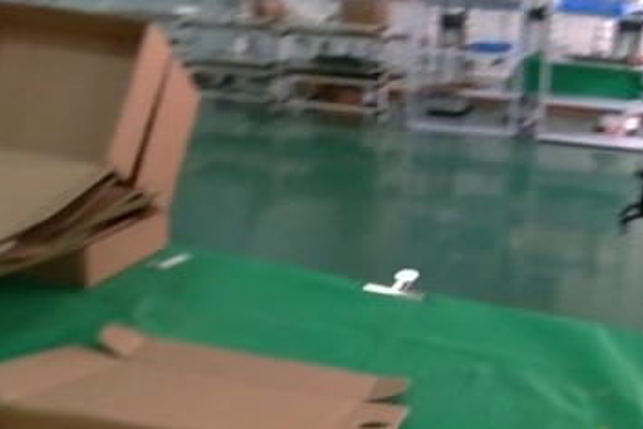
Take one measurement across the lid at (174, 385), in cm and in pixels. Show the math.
Physical span ~ 32.2 cm
Endpoints: (17, 361), (401, 421)
Apparent span = sqrt((401 - 17)**2 + (421 - 361)**2) = 389 px
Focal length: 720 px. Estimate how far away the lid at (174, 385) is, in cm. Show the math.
Distance = focal length * physical span / apparent span = 720 * 32.2 / 389 = 59.6 cm
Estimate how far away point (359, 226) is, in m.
3.517
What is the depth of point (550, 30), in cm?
529.5
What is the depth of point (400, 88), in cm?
604.8
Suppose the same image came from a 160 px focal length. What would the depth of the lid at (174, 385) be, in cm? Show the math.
Distance = focal length * physical span / apparent span = 160 * 32.2 / 389 = 13.2 cm
